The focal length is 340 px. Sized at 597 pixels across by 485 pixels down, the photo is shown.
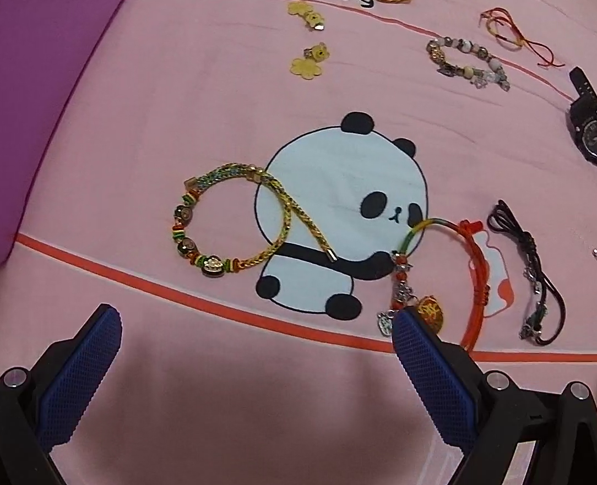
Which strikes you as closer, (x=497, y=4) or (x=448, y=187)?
(x=448, y=187)

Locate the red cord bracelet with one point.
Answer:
(471, 279)

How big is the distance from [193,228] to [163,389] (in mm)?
83

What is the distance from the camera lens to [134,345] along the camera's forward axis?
146 millimetres

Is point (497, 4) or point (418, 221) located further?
point (497, 4)

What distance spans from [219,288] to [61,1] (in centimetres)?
20.9

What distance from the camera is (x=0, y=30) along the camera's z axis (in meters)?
0.092

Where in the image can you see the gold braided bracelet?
[227, 224]

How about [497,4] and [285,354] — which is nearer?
[285,354]

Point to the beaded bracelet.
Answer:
(467, 63)

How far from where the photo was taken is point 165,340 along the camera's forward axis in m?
0.148

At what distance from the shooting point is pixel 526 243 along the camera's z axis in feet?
0.573

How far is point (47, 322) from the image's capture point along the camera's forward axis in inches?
5.62

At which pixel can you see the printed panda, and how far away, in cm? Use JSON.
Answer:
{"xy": [345, 230], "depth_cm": 17.2}

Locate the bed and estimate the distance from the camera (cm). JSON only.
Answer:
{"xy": [201, 395], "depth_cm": 14.3}

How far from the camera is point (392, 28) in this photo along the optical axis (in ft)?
0.752

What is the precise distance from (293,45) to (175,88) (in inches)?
3.50

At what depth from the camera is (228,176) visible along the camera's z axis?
17.5 centimetres

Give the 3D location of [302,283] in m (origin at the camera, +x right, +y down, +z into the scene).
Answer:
(0.002, 0.020, 0.163)

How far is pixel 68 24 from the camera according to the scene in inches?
5.97

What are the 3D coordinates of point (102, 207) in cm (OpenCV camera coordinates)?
(-10.8, -1.8, 16.4)

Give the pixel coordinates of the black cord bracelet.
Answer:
(532, 274)

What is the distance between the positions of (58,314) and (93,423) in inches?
2.44
